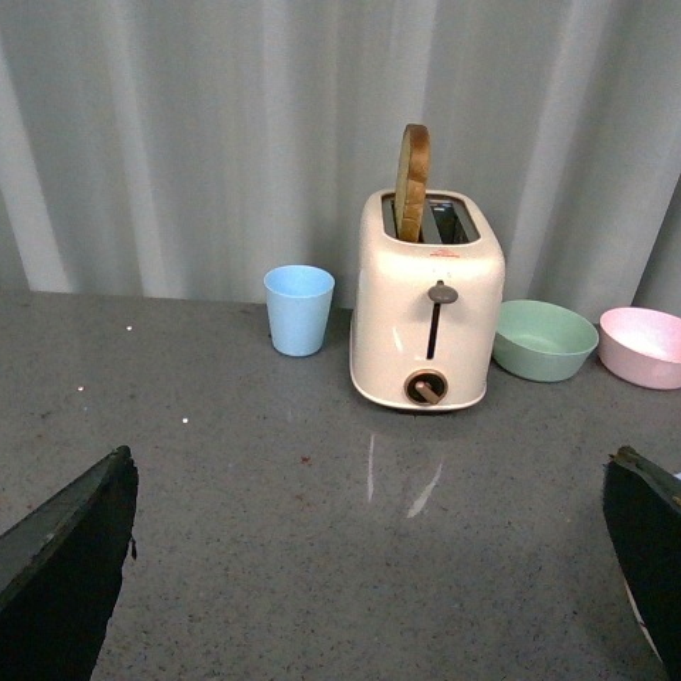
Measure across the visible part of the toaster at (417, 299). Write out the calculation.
Real size ≈ 12.7 cm
Edge pixels: (357, 294), (498, 307)
Size in pixels = √((498 − 357)² + (307 − 294)²) = 142 px
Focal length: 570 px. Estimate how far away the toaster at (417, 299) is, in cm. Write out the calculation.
Depth = focal length × real size / size in pixels = 570 × 12.7 / 142 = 51.0 cm
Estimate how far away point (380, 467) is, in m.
0.498
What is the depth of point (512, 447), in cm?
52.7
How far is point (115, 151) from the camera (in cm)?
66.1
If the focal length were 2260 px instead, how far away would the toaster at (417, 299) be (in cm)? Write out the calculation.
Depth = focal length × real size / size in pixels = 2260 × 12.7 / 142 = 202.1 cm
